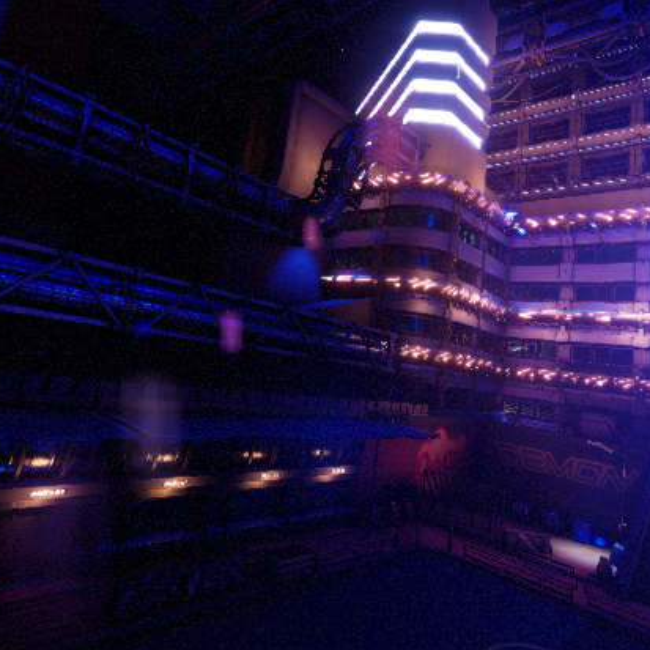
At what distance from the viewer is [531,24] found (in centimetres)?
4912

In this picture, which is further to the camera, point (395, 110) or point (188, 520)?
point (395, 110)

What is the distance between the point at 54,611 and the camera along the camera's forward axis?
15.2 meters

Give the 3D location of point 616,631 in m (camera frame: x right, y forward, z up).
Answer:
(11.05, 21.99, -11.67)

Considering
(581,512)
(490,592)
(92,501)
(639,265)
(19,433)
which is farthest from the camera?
(639,265)

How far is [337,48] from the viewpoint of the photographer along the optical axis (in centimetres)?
5436

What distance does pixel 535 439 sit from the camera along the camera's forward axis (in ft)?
123

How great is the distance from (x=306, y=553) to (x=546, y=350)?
29.2 metres

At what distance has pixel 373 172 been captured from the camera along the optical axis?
39.5 m

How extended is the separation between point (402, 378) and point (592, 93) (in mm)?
36318

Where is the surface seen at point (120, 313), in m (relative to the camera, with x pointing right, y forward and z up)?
(-7.03, 16.62, 0.41)

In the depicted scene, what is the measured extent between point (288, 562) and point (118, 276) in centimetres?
1262

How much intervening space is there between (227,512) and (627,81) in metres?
50.3

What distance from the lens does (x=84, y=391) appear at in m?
17.1

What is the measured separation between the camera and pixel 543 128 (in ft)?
172

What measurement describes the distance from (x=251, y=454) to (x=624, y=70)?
50.2m

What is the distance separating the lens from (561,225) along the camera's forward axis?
4234 centimetres

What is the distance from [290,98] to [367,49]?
35.9ft

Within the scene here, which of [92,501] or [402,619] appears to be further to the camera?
[402,619]

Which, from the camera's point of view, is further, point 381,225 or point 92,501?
point 381,225

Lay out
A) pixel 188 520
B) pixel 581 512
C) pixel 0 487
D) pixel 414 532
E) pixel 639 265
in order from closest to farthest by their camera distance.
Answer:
pixel 0 487
pixel 188 520
pixel 414 532
pixel 581 512
pixel 639 265

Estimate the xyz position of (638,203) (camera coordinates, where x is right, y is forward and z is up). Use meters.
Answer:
(23.51, 40.00, 9.44)

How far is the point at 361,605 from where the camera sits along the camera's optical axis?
19987 millimetres
